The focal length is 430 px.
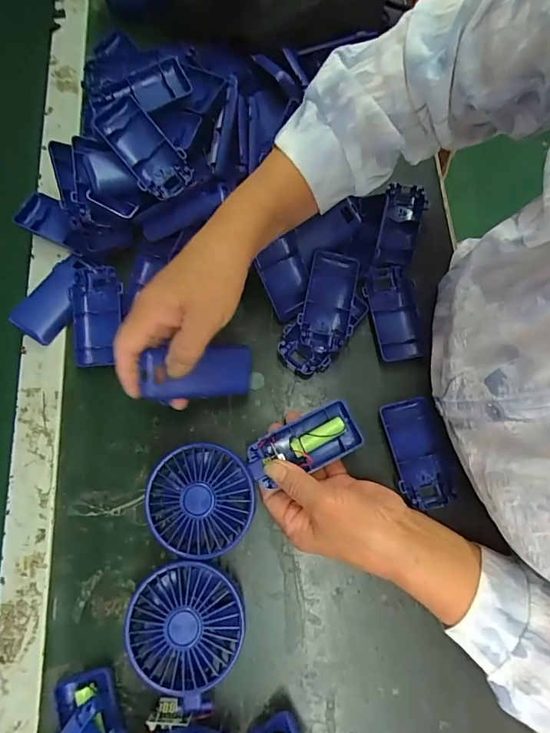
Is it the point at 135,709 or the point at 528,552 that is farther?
the point at 135,709

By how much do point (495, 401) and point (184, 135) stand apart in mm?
352

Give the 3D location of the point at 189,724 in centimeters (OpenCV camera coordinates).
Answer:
(-6.2, 26.0, 31.3)

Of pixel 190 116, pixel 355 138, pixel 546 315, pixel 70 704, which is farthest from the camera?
pixel 190 116

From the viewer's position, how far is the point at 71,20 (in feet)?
1.575

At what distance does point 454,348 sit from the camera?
32.1 centimetres

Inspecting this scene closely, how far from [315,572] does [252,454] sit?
0.115 m

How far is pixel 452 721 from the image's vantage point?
0.339 metres

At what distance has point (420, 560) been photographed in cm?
29.4

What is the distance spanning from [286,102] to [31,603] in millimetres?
492

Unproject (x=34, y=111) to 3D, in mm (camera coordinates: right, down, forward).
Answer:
(-255, -271, 459)

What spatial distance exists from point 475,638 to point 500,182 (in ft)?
1.504

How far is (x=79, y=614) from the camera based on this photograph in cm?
35.6

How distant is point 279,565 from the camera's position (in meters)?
0.368

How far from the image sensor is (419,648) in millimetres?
354

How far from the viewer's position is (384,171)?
1.126 ft

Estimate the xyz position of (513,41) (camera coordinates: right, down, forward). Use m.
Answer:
(0.131, -0.179, 0.238)

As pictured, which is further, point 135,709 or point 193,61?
point 193,61

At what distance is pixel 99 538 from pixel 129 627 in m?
0.080

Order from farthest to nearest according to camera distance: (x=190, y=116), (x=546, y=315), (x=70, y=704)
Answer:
(x=190, y=116) > (x=70, y=704) > (x=546, y=315)

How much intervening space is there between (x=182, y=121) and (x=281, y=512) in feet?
1.203

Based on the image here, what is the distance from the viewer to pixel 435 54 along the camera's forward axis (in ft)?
0.920
